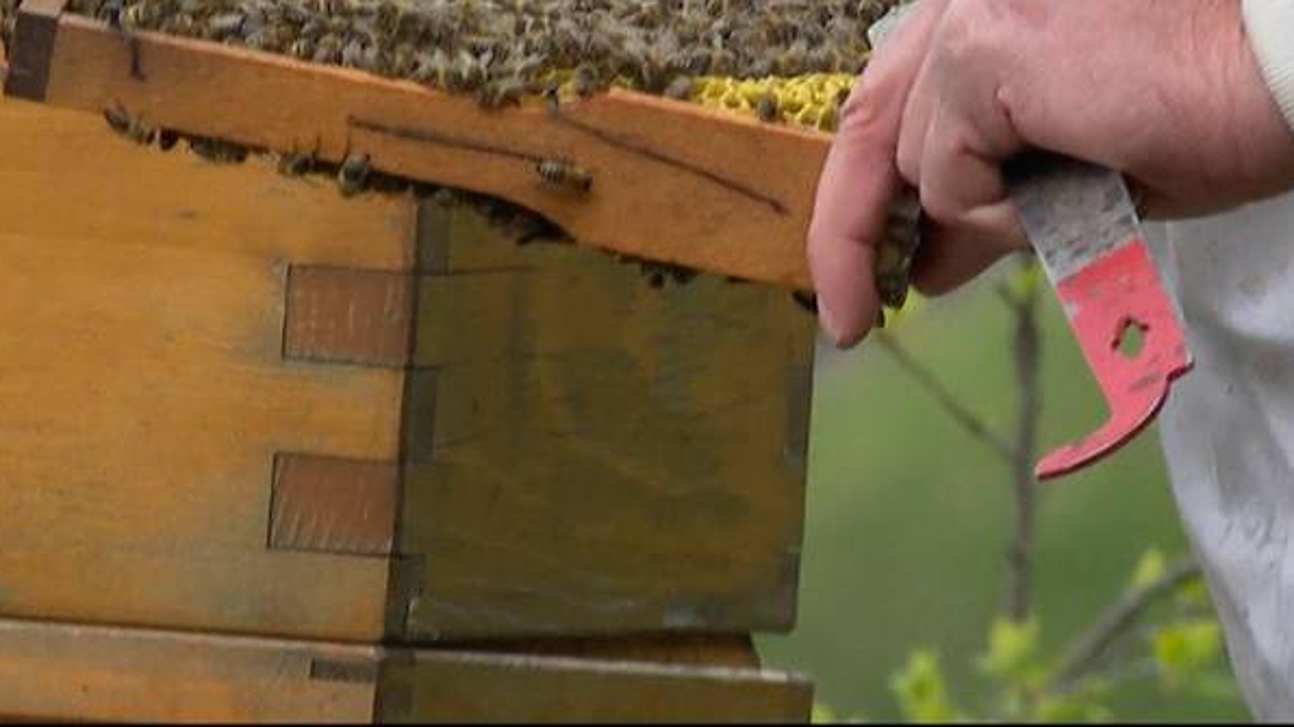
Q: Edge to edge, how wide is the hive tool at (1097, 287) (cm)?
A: 3.3 cm
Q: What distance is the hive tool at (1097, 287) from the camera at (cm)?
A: That's 135.8 cm.
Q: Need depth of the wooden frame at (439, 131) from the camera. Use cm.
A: It's about 144.7 cm away.
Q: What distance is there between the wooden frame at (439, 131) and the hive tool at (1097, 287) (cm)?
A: About 23.7 cm, straight-line.
